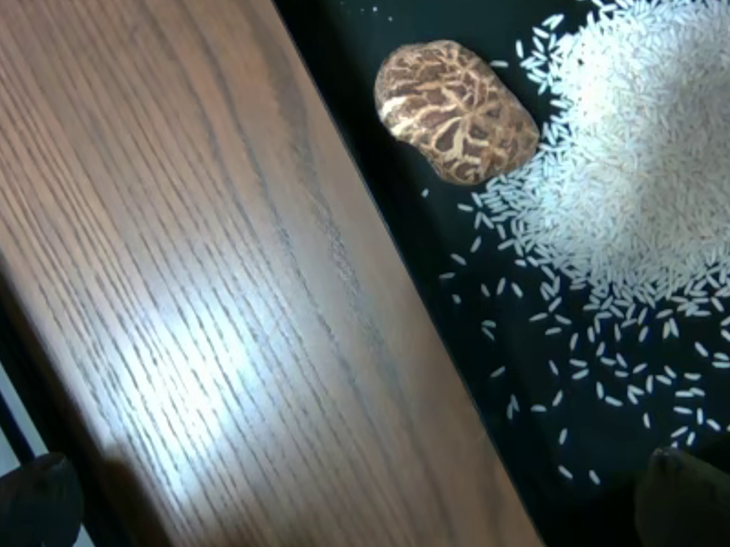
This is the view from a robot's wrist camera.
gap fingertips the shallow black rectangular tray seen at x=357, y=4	20.0 centimetres.
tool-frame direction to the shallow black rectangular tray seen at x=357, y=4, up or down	Up.
